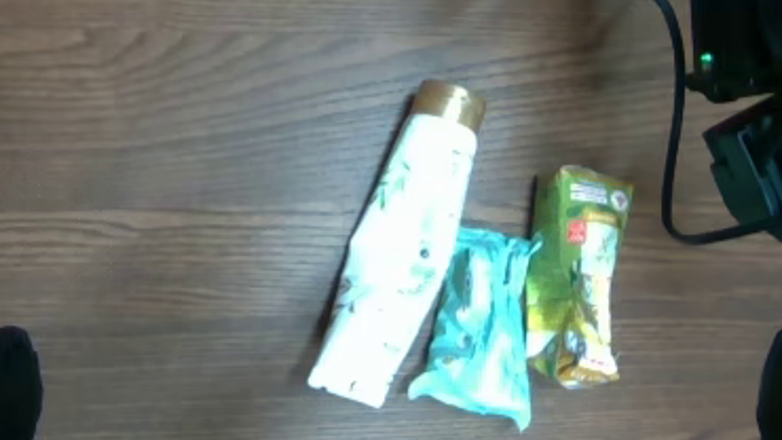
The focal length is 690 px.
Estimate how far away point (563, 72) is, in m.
0.515
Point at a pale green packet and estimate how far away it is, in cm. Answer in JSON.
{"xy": [476, 377], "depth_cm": 42.5}
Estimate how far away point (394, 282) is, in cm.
42.5
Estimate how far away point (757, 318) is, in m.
0.500
